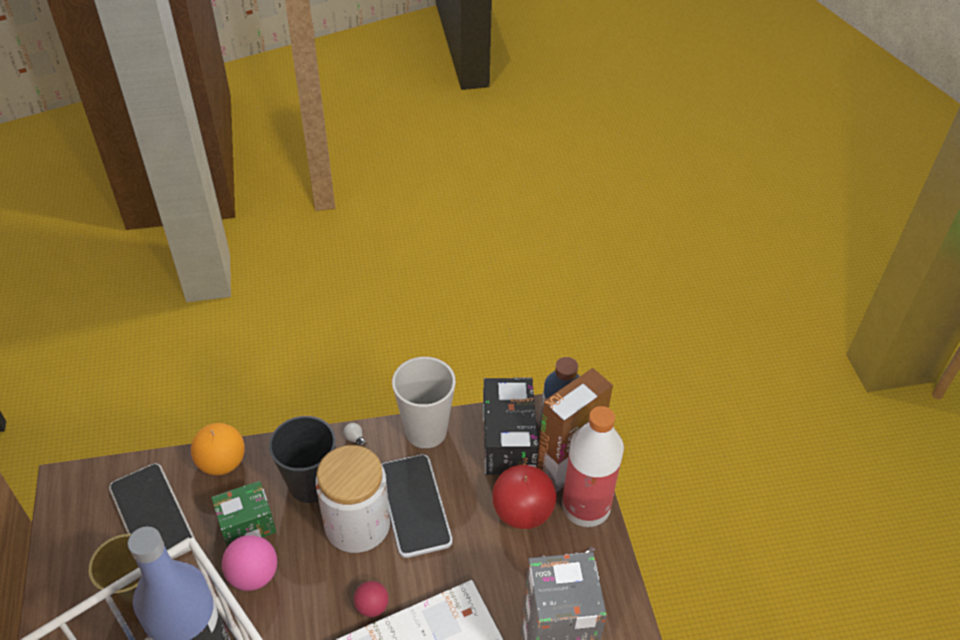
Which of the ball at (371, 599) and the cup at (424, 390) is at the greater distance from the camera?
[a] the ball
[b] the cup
b

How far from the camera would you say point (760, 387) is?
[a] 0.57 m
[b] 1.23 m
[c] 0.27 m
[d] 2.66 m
d

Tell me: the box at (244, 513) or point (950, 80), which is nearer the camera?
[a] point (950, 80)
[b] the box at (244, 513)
b

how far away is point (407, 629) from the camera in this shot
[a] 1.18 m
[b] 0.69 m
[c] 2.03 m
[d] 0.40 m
a

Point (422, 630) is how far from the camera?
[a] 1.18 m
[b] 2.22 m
a

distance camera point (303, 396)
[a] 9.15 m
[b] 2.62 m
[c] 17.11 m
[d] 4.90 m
b

